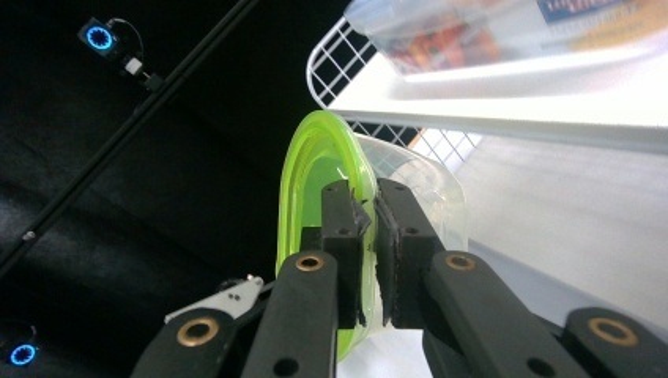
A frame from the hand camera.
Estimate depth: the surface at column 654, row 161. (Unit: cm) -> Around 28.5 centimetres.
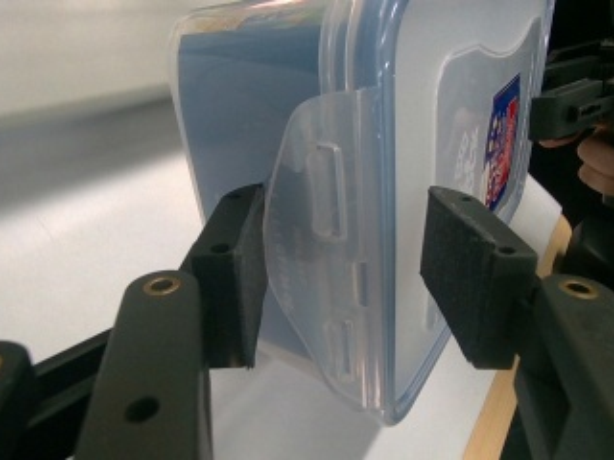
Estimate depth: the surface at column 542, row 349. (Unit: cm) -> Around 7.1 centimetres.
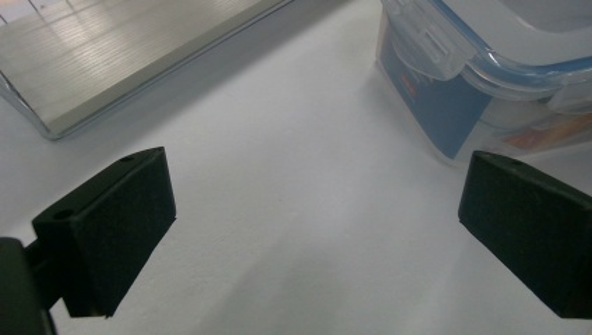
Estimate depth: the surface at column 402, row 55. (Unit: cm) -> Around 15.7 centimetres.
